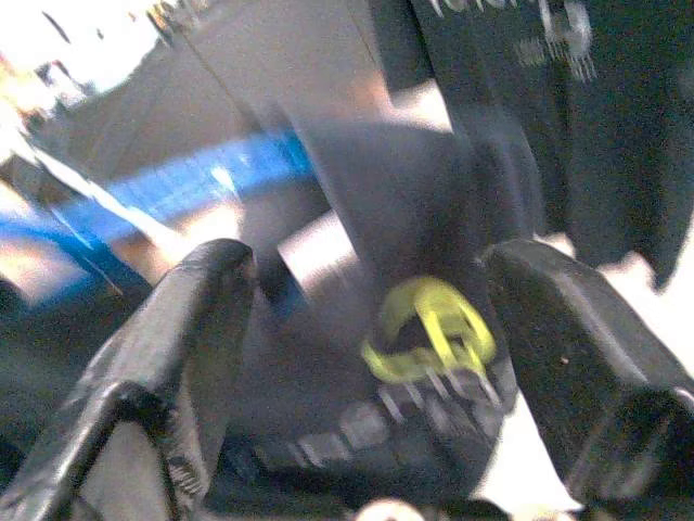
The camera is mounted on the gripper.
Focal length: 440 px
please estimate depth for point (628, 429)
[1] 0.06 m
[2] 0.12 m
1
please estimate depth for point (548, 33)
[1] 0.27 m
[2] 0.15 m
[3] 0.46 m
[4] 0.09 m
3
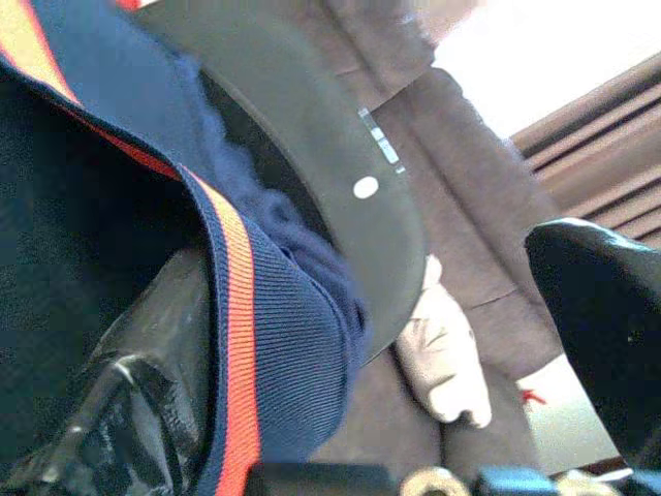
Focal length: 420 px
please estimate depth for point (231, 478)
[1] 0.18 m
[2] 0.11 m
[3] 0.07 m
3
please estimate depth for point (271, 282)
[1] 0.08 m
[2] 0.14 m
1
